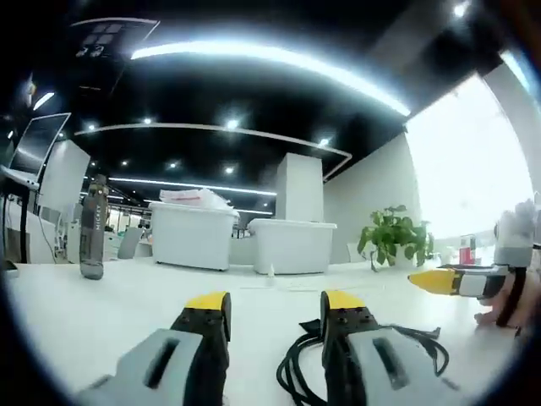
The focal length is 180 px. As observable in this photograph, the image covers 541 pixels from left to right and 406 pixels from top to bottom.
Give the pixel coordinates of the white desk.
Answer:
(127, 304)

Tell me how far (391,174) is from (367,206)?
2.620ft

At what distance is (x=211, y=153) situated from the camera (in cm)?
371.5

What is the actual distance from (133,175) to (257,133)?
172.10 inches

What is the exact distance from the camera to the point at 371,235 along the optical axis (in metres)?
0.810

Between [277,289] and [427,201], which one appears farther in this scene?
[427,201]

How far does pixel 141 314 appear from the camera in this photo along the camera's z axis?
0.176 metres

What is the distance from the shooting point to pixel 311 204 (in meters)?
3.175

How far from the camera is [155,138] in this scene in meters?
3.072

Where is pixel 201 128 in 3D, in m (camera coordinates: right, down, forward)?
(-1.323, -1.376, 2.731)

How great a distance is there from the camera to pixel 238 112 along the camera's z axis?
257.3cm

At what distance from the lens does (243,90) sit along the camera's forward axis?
7.021ft

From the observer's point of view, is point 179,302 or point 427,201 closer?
point 179,302

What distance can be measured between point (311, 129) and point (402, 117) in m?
1.639

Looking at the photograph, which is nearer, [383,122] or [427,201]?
[427,201]

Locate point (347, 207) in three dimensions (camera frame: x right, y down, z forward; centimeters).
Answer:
(151.6, 2.8, 364.8)

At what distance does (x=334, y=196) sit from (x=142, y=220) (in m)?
6.525

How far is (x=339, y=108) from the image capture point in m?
2.303
